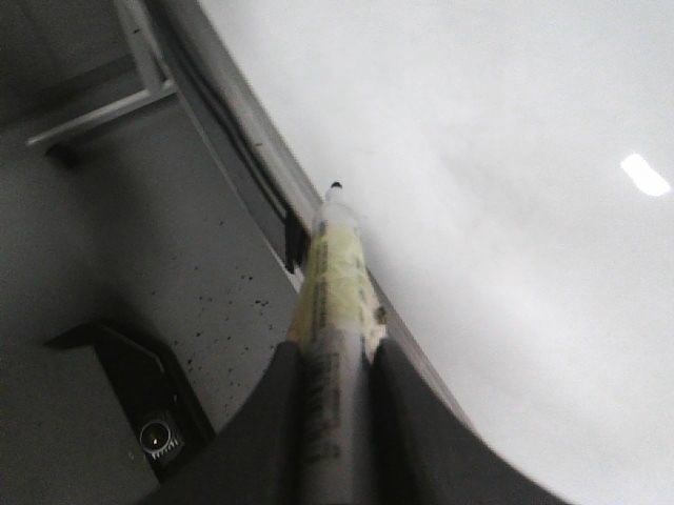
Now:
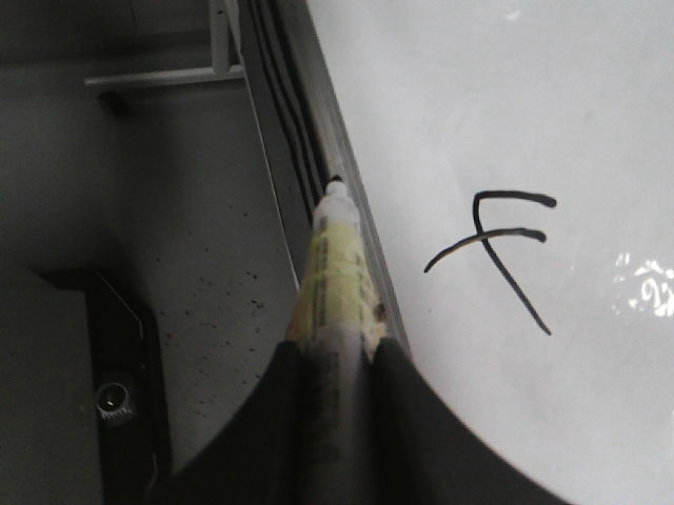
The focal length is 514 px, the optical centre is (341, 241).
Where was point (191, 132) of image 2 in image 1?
[146, 160]
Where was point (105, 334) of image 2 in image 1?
[125, 376]
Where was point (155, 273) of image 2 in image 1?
[156, 305]
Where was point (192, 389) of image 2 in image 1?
[227, 403]
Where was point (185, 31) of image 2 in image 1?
[107, 63]
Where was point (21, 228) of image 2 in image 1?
[14, 304]
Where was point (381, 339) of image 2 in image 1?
on the gripper
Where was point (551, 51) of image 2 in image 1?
out of view
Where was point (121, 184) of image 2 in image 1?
[95, 232]
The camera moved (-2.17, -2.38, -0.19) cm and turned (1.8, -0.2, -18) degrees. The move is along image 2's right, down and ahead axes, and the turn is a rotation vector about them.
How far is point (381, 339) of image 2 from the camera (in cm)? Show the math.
Same point in image 1: it moves with the camera, so can't triangulate
Depth by eye ≈ 11.9 cm
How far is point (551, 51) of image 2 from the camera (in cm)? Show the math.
Same point in image 1: out of view, so can't triangulate
Depth by eye ≈ 23.9 cm
